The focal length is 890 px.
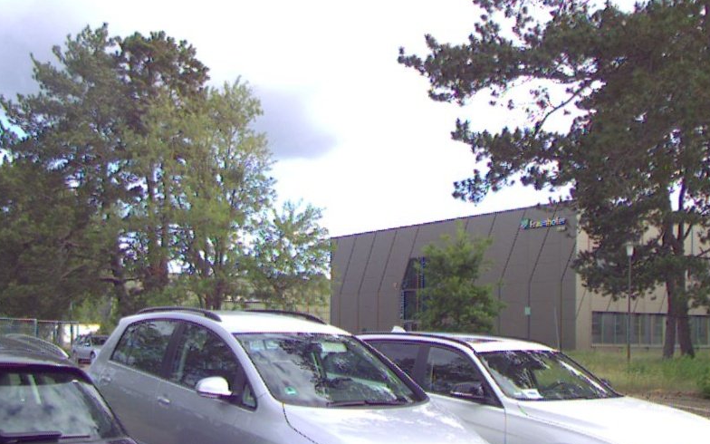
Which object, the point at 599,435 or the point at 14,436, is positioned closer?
the point at 14,436

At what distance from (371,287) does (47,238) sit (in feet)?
115

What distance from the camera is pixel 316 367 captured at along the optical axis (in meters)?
7.51

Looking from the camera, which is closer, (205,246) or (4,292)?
(4,292)

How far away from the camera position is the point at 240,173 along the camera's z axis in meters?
45.6

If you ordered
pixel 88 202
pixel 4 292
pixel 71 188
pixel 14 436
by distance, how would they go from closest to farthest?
pixel 14 436
pixel 4 292
pixel 88 202
pixel 71 188

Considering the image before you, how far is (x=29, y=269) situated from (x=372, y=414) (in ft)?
138

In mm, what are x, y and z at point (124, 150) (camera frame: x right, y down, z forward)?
(-12834, -3818, 49091)

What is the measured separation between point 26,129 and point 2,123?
139 centimetres

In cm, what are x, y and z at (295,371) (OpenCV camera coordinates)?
(-50, 120, 736)

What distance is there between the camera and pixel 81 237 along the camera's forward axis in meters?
46.2

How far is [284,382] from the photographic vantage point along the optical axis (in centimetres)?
723

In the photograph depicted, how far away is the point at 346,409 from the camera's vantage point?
18.2 feet

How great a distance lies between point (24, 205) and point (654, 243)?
33.7 metres

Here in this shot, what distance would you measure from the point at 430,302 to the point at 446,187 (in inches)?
1089

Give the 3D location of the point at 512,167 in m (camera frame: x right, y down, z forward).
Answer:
(3.47, -1.16, 20.85)

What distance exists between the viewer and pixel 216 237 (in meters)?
44.9

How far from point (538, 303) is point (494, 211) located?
751 centimetres

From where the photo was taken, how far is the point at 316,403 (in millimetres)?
5706

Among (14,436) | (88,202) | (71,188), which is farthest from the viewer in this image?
(71,188)

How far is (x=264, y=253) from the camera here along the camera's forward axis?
4326cm

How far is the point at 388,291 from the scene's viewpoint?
73.9m

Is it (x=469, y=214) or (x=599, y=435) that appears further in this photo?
(x=469, y=214)
